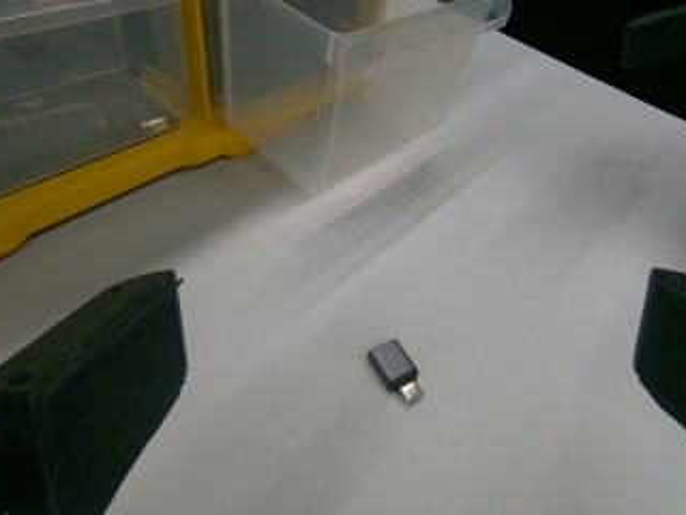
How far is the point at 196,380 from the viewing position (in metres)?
0.184

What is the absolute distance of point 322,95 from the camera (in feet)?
0.612

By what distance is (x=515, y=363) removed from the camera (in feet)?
0.680

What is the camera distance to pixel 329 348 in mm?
201

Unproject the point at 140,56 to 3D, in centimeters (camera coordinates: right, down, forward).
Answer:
(-8.9, -8.8, 20.6)

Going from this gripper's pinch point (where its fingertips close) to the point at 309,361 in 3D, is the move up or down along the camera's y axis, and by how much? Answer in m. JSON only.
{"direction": "down", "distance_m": 0.036}

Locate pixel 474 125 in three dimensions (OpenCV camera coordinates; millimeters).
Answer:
(95, -95, 333)

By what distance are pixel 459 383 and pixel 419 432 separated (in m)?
0.030

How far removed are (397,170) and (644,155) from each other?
19.9 centimetres

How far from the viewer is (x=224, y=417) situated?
17.6cm

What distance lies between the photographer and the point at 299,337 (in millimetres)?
202

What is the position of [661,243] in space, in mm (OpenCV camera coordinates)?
(194, -8, 274)

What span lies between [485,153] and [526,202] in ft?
0.163

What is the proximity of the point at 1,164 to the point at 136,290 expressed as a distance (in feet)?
0.520

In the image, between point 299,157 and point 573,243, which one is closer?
point 299,157

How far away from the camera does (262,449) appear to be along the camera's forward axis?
0.559 feet

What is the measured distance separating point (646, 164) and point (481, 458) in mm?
269

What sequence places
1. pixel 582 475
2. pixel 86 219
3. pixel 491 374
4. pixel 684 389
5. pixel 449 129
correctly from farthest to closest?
pixel 449 129 > pixel 86 219 > pixel 491 374 > pixel 582 475 > pixel 684 389

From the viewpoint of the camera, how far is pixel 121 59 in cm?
20.1

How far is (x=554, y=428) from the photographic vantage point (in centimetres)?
19.0

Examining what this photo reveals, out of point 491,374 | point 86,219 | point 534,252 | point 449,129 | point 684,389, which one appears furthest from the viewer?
point 449,129

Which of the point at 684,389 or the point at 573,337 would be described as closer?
the point at 684,389

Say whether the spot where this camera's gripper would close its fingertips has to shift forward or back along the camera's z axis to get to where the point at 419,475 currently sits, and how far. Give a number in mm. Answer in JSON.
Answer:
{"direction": "forward", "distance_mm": 58}

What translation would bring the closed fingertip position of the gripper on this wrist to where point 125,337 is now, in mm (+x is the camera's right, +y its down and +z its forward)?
(-47, 5, -42)

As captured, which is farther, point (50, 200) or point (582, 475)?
point (50, 200)

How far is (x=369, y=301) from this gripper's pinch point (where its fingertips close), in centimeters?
10.7

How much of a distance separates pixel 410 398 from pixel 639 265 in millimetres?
169
